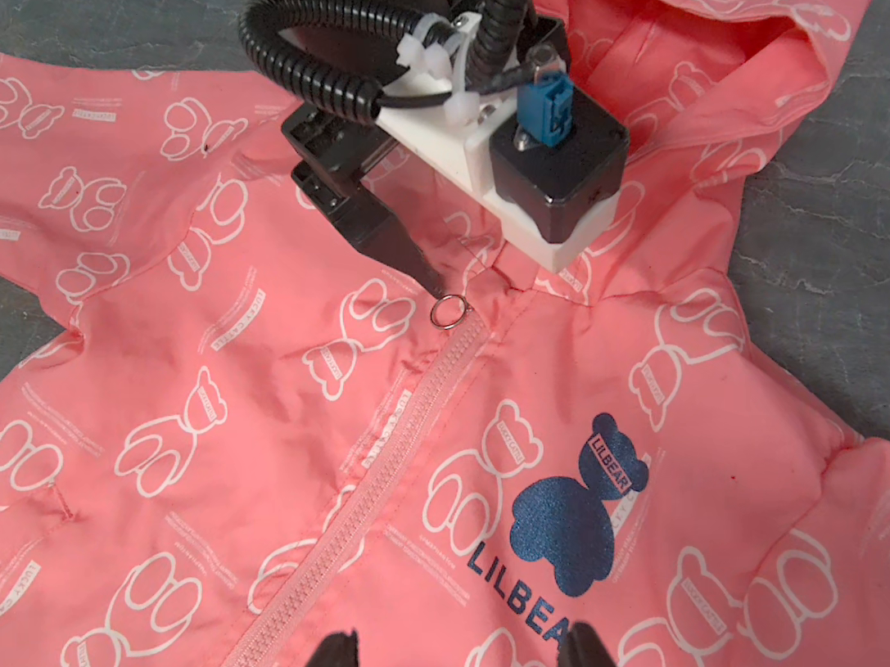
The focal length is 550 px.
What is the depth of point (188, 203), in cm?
32.4
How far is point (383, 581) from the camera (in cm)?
23.9
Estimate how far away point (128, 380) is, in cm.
29.5
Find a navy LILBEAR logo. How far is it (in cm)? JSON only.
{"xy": [562, 530], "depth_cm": 23.6}
